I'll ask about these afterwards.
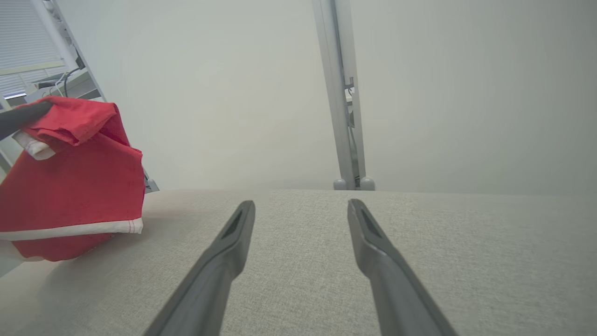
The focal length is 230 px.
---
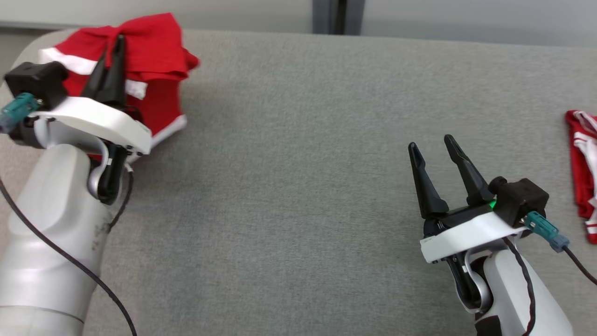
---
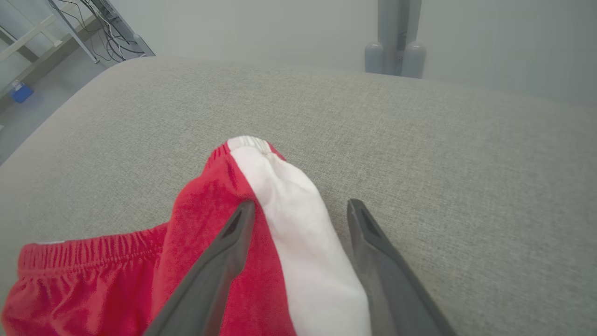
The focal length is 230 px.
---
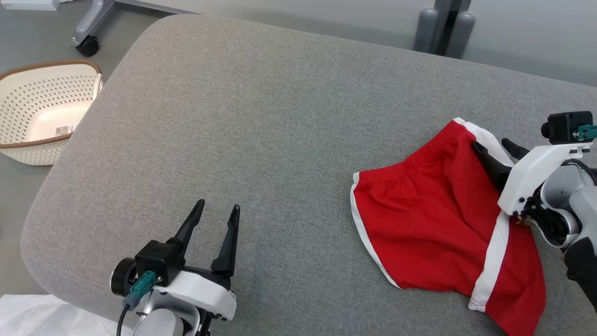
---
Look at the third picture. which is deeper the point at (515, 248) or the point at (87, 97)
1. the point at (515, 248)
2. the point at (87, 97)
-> 2.
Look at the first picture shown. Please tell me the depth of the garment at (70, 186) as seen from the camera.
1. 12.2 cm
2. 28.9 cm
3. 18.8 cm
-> 2.
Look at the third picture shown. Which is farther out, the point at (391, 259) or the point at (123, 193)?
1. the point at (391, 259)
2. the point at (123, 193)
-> 2.
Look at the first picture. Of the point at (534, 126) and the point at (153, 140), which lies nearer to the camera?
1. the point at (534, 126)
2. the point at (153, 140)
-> 1.
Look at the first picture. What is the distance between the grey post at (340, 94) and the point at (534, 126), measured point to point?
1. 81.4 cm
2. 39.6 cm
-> 2.
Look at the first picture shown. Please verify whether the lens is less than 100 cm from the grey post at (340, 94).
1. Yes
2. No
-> 1.
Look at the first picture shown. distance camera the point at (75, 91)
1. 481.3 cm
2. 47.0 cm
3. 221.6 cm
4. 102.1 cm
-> 4.
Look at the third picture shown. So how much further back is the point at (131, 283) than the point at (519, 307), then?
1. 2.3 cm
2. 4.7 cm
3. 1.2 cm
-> 1.
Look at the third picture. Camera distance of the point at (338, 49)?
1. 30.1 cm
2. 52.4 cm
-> 2.
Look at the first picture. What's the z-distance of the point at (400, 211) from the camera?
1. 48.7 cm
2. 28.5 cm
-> 2.
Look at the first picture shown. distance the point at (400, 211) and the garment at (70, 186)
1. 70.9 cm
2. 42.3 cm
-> 2.
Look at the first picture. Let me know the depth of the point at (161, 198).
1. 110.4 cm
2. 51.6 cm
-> 2.
